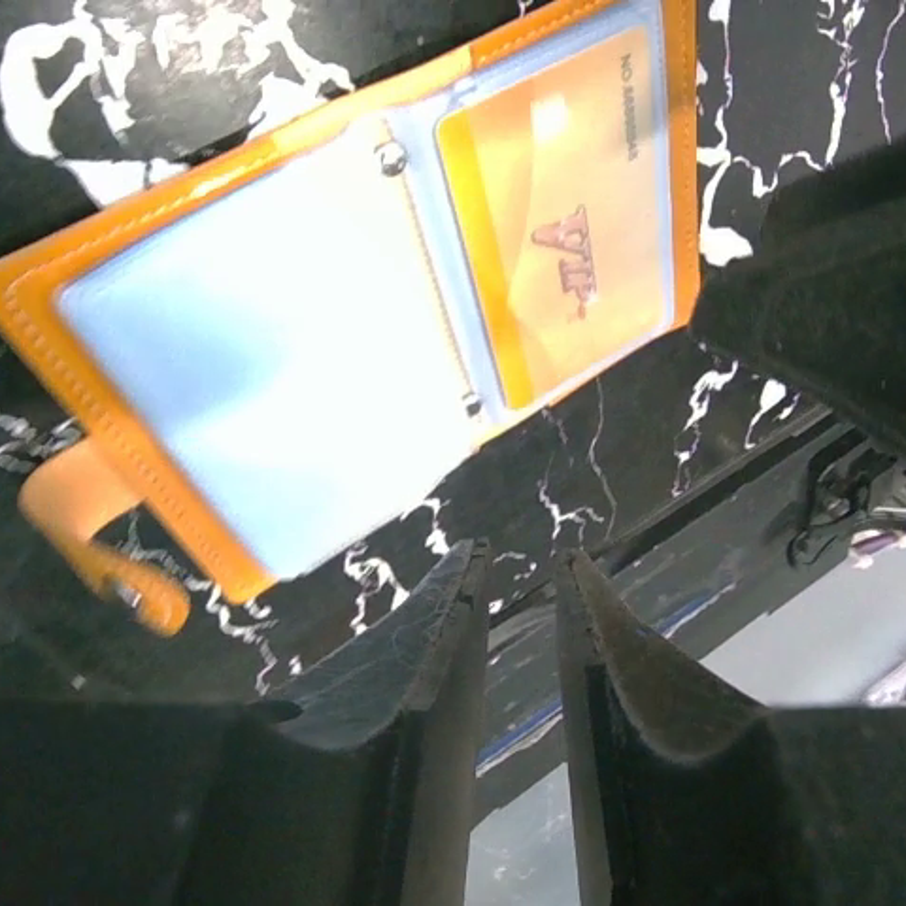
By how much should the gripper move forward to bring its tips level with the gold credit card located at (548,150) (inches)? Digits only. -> 3.4
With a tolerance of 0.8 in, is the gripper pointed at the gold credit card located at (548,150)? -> No.
